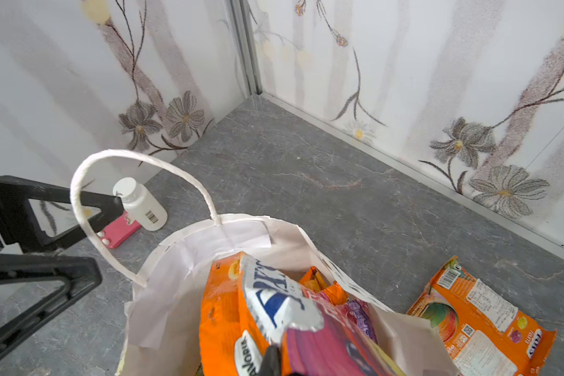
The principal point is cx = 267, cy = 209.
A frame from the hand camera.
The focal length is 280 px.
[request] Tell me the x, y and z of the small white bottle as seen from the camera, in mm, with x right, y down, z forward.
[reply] (-239, 6, 483)
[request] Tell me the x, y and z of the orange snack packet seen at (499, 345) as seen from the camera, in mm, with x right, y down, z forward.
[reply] (289, 175, 365)
